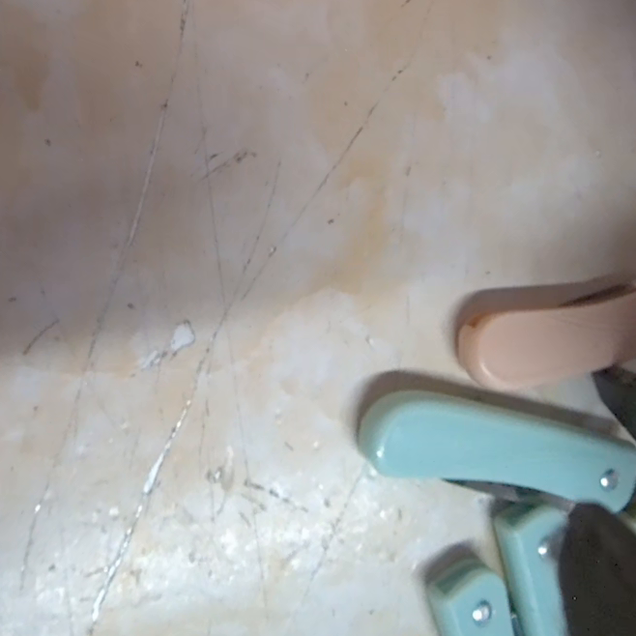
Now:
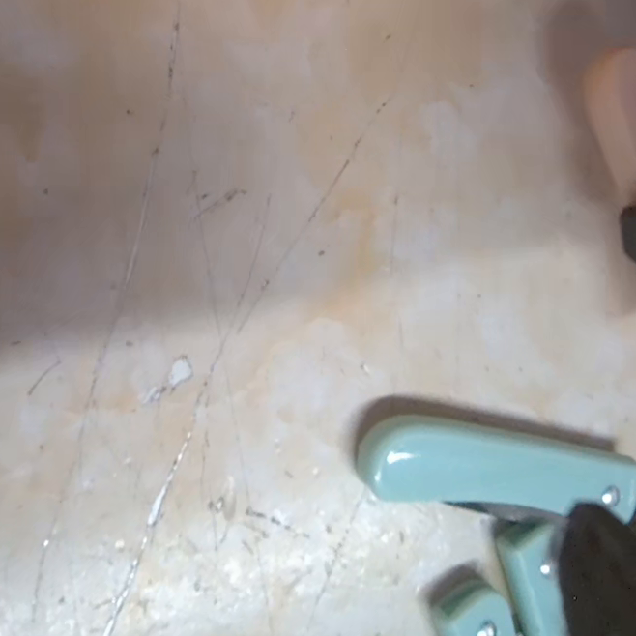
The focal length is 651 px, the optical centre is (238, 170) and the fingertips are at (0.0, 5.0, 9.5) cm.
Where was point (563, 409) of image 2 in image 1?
[565, 389]
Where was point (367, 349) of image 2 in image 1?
[373, 322]
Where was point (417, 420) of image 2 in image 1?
[420, 396]
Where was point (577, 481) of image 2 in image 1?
[576, 463]
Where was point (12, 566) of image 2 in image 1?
[1, 532]
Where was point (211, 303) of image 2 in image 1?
[216, 267]
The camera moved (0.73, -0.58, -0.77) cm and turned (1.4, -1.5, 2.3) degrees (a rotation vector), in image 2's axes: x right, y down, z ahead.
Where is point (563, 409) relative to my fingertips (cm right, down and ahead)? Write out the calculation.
Same point in image 1: (565, 389)
Lens distortion: small
Corrected for the turn = (565, 389) rotated by (-1.4, 1.5, -2.3) degrees = (599, 396)
Shift in x = 599 - 563 = 36 px
Pixels from centre = 599 - 238 = 361 px
Depth = (focal length · move right - pixels from centre · move ahead) / shift = (651 · 0.73 - 361 · (-0.77)) / 36 = (475.23 - (-277.97)) / 36 = 753.2 / 36 = 20.9 cm
Right of the camera ≈ 10.4 cm
Down from the camera ≈ 7.2 cm
From the fingertips = (right, down, depth) - fingertips = (10.4, 7.2, 20.9) - (0.0, 5.0, 9.5) = (10.4, 2.2, 11.4) cm
Would the fingertips close on that exact spot? no
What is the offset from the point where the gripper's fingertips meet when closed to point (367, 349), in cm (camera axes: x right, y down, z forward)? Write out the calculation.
Same point in image 1: (373, 322)
Lens distortion: small
Corrected for the turn = (373, 322) rotated by (-1.4, 1.5, -2.3) degrees = (398, 334)
Shift in x = 398 - 367 = 31 px
Pixels from centre = 398 - 238 = 160 px
Depth = (focal length · move right - pixels from centre · move ahead) / shift = (651 · 0.73 - 160 · (-0.77)) / 31 = (475.23 - (-123.2)) / 31 = 598.43 / 31 = 19.3 cm
Right of the camera ≈ 3.8 cm
Down from the camera ≈ 5.0 cm
From the fingertips = (right, down, depth) - fingertips = (3.8, 5.0, 19.3) - (0.0, 5.0, 9.5) = (3.8, 0.0, 9.8) cm
Would the fingertips close on that exact spot? no
